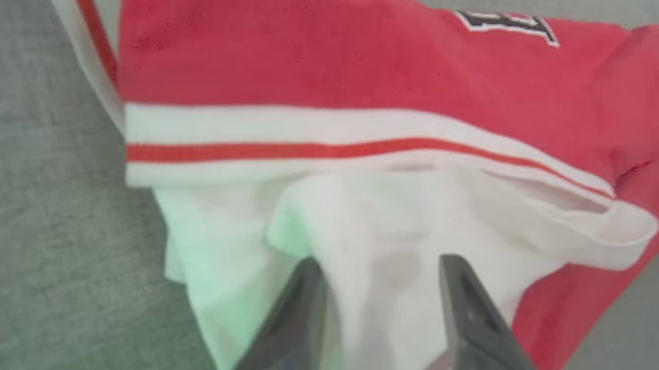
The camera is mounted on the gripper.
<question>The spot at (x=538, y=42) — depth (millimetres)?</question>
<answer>234mm</answer>
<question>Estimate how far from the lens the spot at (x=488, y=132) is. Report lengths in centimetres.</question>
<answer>18.0cm</answer>
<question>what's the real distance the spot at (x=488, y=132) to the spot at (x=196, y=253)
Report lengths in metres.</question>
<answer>0.123m</answer>
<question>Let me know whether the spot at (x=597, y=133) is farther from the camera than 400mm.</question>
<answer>nope</answer>
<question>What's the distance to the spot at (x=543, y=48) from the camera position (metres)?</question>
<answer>0.236m</answer>
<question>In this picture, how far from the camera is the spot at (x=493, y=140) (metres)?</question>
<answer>0.179m</answer>
